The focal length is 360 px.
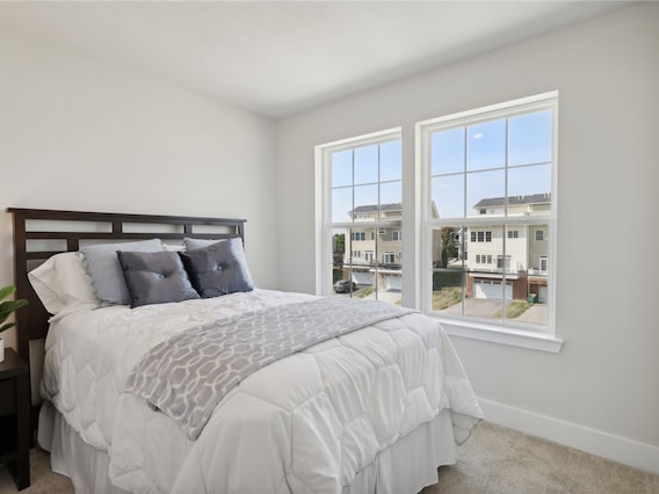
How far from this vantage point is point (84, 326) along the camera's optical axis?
181cm

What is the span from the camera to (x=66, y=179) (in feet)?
7.77

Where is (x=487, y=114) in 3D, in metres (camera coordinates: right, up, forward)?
(1.14, 0.96, 2.65)

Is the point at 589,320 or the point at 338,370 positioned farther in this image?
the point at 589,320

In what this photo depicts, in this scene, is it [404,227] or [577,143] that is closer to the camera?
[577,143]

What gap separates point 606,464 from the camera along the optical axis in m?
2.05

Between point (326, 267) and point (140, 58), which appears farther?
point (326, 267)

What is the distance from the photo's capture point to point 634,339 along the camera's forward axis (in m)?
2.06

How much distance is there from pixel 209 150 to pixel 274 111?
0.81 metres

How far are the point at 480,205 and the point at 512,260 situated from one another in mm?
446

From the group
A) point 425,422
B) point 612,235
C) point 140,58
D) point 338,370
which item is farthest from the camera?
point 140,58

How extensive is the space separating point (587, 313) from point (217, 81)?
10.1 ft

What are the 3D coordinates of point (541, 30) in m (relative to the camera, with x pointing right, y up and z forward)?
(1.30, 1.34, 2.29)

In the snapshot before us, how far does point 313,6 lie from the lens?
6.57ft

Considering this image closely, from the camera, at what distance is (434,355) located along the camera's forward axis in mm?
1816

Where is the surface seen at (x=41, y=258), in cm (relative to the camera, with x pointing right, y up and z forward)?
(-179, -7, 219)

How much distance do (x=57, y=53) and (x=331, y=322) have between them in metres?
2.51

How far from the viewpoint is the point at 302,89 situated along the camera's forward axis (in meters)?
3.10

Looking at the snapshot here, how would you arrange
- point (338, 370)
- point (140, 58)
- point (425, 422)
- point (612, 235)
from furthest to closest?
point (140, 58), point (612, 235), point (425, 422), point (338, 370)

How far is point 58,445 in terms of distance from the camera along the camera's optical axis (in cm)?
188

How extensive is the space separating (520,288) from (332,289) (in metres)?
1.68

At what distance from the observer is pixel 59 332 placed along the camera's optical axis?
6.33 ft

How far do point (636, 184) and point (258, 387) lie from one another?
2256mm
